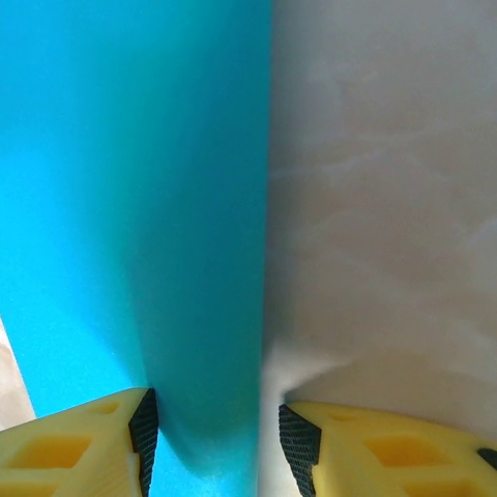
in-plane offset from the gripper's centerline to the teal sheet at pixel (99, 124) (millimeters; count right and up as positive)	-23, +62
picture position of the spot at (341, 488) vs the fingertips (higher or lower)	lower
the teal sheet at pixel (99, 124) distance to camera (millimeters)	72
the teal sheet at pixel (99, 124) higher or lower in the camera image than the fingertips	higher
